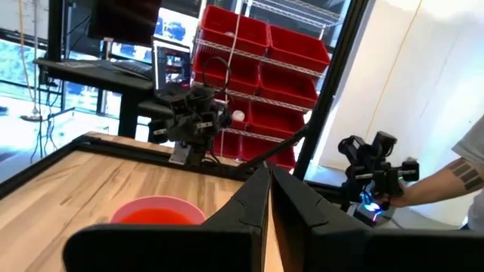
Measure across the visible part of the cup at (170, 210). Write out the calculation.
Real span ~ 13.6 cm
Opposite edges: (117, 210), (200, 210)
Apparent span = 200 - 117 = 83 px
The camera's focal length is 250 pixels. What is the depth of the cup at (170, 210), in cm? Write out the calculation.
Distance = focal length * real span / apparent span = 250 * 13.6 / 83 = 41.0 cm
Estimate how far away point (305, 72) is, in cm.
232.2
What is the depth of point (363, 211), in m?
2.793
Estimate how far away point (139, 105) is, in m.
1.071
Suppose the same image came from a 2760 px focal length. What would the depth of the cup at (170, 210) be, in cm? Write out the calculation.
Distance = focal length * real span / apparent span = 2760 * 13.6 / 83 = 452.2 cm
